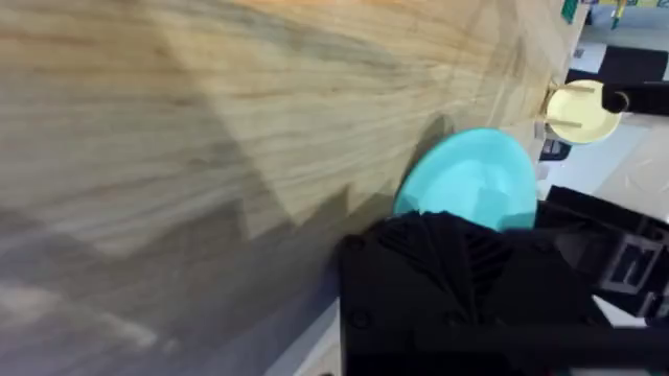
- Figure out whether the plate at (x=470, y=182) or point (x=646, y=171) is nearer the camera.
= plate at (x=470, y=182)
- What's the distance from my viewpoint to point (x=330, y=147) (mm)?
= 130
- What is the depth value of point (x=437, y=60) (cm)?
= 19.1
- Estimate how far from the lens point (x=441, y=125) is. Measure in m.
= 0.227
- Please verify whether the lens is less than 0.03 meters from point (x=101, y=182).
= No.
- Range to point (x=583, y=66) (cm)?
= 184.3
